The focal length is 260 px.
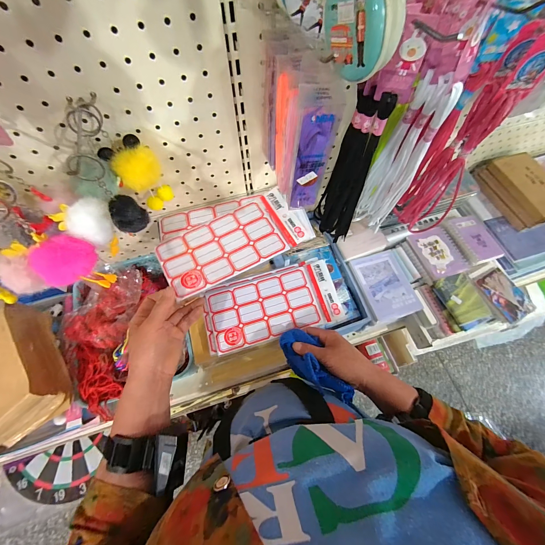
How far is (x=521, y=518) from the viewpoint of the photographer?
17.7 centimetres

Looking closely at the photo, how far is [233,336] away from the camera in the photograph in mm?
471

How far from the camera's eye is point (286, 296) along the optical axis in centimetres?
49.9

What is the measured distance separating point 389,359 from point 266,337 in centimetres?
46.3

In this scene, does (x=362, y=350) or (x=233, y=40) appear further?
(x=362, y=350)

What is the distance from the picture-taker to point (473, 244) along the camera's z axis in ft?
1.856

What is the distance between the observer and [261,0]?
0.845 feet

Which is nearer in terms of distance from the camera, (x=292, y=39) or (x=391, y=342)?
(x=292, y=39)

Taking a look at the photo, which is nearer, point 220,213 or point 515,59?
point 515,59

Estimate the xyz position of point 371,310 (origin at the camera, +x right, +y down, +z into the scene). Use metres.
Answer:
(0.199, 0.076, 0.519)

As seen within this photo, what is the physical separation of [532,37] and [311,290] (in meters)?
0.409

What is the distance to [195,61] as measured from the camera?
11.26 inches

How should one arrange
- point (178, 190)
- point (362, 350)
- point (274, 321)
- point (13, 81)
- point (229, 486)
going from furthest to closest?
point (362, 350), point (274, 321), point (178, 190), point (13, 81), point (229, 486)

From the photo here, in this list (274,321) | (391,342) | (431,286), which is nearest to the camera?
(274,321)

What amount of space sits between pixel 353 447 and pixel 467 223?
584 millimetres

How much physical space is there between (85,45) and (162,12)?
0.079 metres

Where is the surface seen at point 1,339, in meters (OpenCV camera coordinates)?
(-0.424, 0.105, 0.405)

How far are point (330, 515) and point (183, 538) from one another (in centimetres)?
11.2

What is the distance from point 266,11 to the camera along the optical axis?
0.266 m

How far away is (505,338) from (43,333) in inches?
48.55

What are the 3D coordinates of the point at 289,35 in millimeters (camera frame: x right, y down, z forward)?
(18, -261, 286)

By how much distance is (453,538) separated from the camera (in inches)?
6.87

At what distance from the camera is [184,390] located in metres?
0.540
